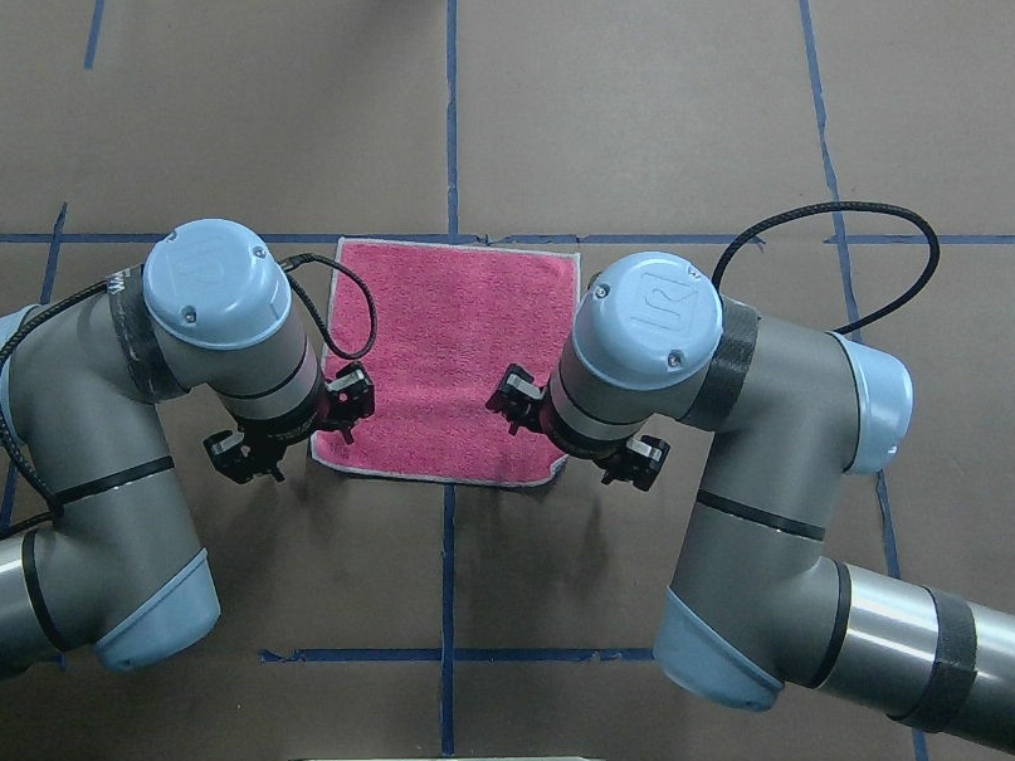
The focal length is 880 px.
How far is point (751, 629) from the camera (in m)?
0.486
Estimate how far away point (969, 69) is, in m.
0.979
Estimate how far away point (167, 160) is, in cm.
92.8
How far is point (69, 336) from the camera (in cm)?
50.5
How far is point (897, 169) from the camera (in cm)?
93.2
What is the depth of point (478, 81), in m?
0.969
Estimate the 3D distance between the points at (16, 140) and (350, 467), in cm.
51.2
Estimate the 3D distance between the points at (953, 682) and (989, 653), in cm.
2.6
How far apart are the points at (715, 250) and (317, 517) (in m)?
0.474
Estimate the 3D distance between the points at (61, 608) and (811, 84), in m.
0.887
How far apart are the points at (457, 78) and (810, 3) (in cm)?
41.6
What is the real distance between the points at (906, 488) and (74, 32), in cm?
98.7
